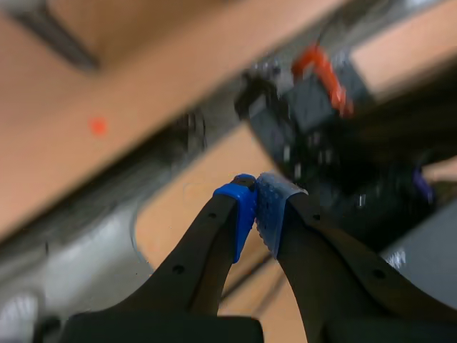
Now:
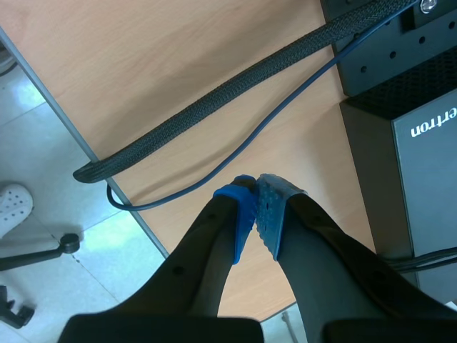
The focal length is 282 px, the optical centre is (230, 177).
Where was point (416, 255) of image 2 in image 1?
out of view
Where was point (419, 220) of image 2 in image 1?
hidden
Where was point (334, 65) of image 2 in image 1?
hidden
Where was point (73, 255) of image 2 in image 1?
out of view
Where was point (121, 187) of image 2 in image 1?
hidden
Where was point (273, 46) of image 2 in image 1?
hidden
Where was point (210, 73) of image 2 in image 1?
[249, 248]
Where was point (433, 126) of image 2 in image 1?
hidden
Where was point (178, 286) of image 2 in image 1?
on the gripper
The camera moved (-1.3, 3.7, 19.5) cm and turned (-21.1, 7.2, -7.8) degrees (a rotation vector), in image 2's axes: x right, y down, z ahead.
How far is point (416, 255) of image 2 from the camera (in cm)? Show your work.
In image 1: out of view, so can't triangulate
Estimated depth ≈ 27.3 cm
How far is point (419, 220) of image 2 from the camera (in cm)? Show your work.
In image 1: hidden, so can't triangulate
Estimated depth ≈ 25.4 cm
